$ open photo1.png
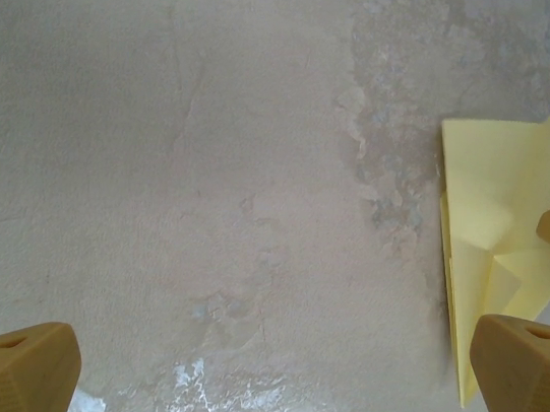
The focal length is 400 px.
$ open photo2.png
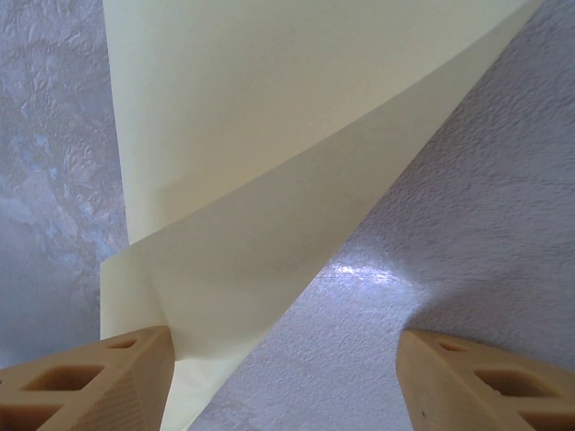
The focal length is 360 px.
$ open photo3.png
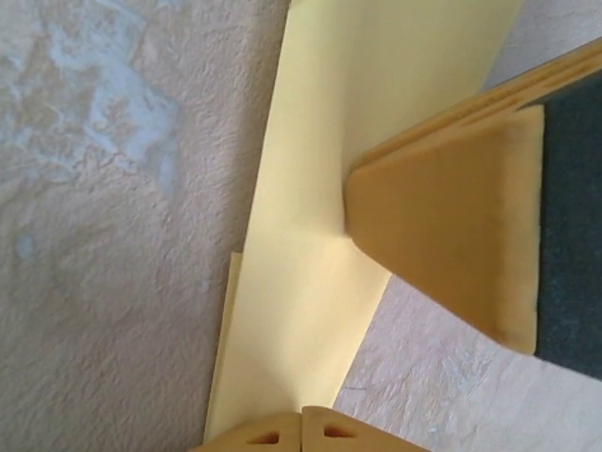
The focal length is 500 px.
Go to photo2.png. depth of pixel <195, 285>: 3.8 inches
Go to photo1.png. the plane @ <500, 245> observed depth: 11.8 inches
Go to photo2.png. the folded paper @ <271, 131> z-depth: 3.1 inches
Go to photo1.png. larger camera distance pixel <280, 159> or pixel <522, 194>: pixel <522, 194>
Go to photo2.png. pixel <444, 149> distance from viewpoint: 2.7 inches
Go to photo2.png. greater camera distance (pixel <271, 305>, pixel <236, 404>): pixel <236, 404>
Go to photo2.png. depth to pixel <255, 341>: 4.1 inches
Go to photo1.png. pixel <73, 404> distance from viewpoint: 7.0 inches
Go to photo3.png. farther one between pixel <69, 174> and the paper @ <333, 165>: the paper @ <333, 165>
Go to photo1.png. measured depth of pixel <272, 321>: 8.8 inches
